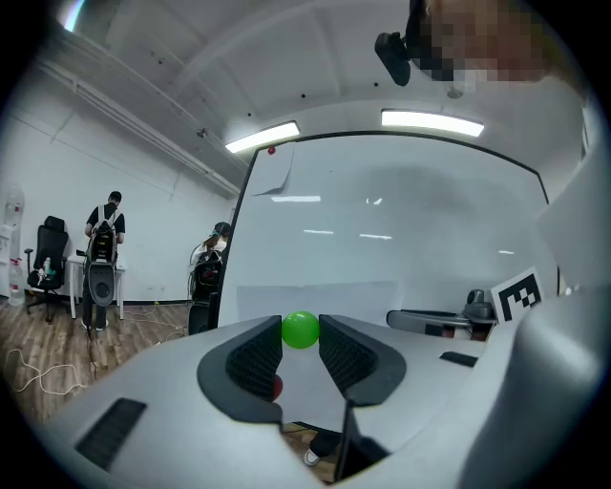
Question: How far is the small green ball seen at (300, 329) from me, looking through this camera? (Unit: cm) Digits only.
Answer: 10.3

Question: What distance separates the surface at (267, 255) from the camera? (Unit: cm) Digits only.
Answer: 40.3

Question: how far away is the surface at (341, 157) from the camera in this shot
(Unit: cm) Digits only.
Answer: 39.3

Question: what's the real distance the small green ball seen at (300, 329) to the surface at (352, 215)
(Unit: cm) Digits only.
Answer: 31.0

